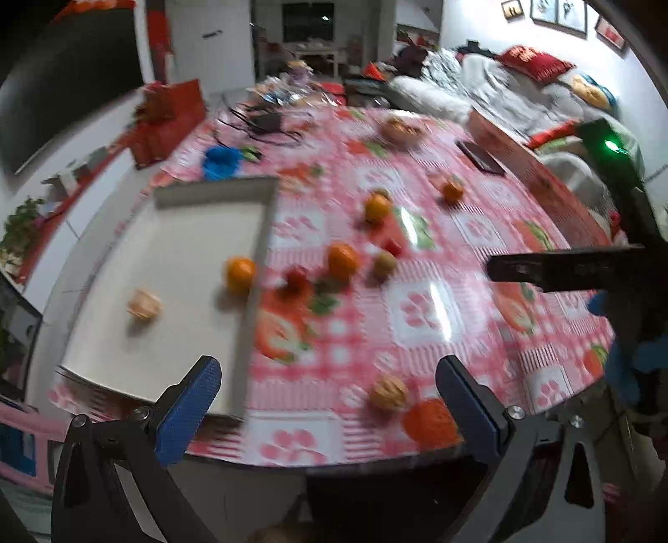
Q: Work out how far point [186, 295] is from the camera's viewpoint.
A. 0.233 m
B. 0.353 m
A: A
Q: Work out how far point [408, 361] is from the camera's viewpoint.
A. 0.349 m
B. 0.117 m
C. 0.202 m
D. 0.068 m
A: C
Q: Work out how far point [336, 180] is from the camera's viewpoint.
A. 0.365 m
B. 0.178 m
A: A
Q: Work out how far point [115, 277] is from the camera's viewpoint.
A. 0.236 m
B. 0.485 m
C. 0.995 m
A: A
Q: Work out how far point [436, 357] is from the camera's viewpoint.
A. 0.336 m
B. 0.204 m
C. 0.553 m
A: B
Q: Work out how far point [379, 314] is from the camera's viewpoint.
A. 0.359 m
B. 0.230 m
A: B
